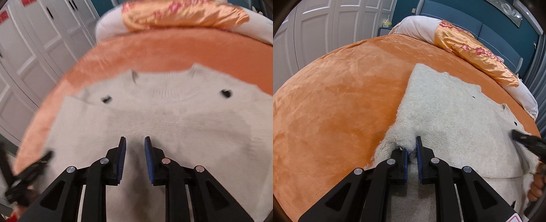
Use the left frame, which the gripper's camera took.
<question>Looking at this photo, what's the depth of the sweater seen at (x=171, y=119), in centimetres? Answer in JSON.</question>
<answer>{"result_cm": 15}</answer>
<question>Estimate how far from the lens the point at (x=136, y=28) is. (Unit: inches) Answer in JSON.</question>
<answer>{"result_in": 22}</answer>
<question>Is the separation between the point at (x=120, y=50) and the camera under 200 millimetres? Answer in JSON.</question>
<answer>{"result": false}</answer>
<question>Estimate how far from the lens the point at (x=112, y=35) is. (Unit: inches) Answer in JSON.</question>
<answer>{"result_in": 26}</answer>
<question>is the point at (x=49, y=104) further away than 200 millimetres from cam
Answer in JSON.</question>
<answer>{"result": true}</answer>
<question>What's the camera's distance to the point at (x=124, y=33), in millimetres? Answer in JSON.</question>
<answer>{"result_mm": 621}</answer>
